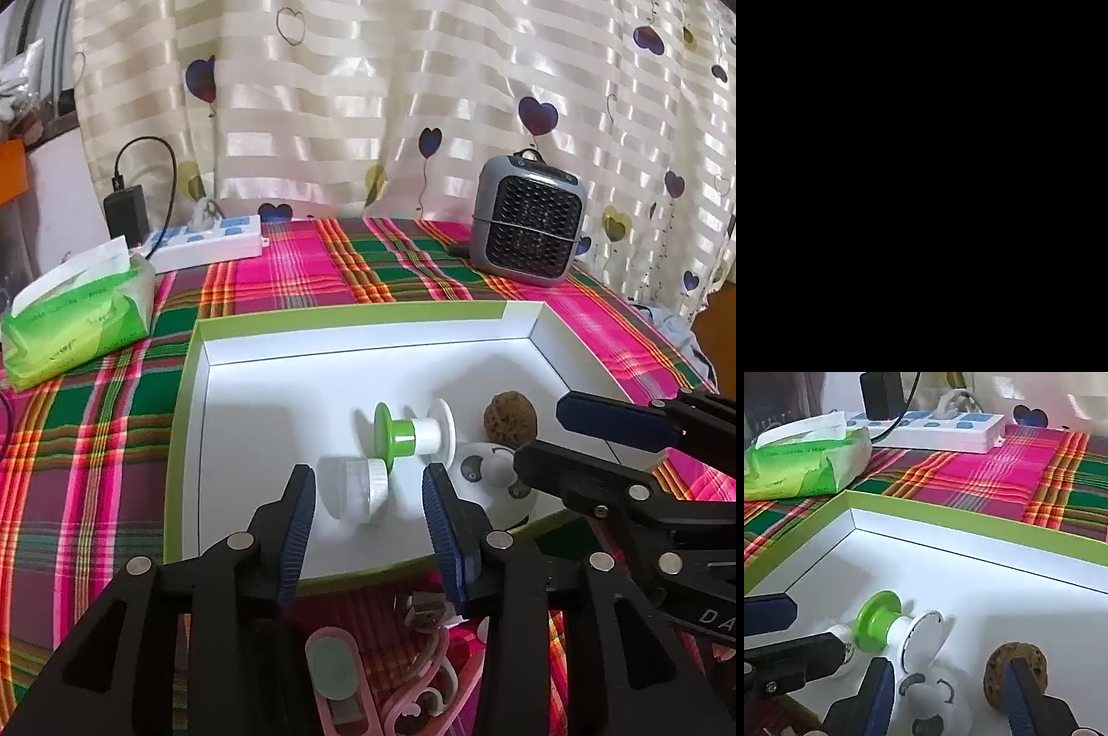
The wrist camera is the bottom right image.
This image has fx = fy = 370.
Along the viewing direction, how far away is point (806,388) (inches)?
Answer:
23 inches
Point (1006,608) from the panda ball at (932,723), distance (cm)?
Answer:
9 centimetres
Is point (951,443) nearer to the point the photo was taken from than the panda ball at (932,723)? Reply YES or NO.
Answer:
NO
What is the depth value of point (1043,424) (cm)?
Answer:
45 centimetres
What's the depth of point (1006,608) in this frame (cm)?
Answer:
20 centimetres
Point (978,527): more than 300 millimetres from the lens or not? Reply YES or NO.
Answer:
NO
